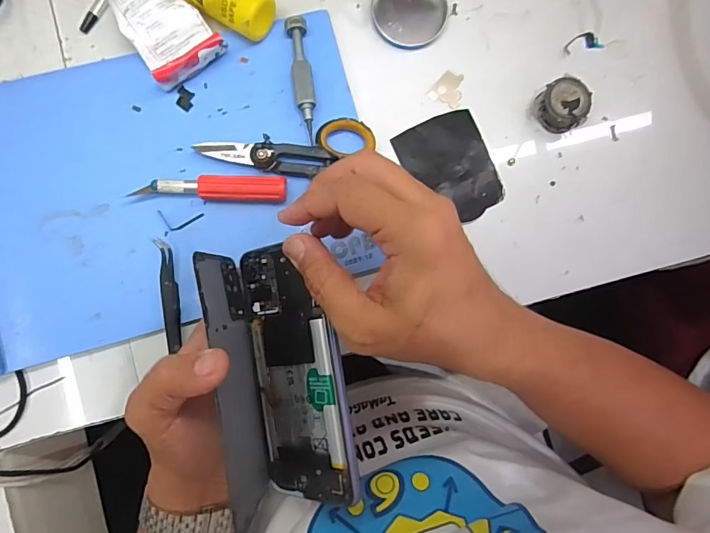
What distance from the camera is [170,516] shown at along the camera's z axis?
28.4cm

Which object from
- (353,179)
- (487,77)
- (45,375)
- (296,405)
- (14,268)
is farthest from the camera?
(45,375)

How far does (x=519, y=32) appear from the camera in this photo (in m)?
0.40

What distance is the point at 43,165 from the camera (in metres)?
0.35

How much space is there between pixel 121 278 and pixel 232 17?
22.0 centimetres

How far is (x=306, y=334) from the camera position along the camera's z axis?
275 millimetres

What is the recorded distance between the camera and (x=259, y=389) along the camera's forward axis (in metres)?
0.30

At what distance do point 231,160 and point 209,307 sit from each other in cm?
14.6

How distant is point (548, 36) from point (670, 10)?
0.393 feet

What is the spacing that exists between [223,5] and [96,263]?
222 millimetres

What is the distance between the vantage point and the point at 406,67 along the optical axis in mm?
387

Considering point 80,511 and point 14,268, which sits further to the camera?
point 80,511

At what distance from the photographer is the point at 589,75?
1.298 feet

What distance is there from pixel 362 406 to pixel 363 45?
31.1cm

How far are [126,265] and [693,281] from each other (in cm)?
71.8

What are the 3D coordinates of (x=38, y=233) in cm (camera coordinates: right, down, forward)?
(-24.6, -2.6, 34.6)

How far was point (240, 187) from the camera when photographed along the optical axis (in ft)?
1.12

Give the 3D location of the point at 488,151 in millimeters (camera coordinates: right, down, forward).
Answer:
(116, -100, 387)

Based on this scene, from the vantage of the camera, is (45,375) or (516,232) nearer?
(516,232)

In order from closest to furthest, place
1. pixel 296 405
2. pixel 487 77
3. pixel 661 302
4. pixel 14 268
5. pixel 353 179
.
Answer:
pixel 353 179 → pixel 296 405 → pixel 14 268 → pixel 487 77 → pixel 661 302

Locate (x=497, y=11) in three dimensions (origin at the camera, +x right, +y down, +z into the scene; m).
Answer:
(0.127, -0.227, 0.397)

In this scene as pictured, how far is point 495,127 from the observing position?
15.33 inches
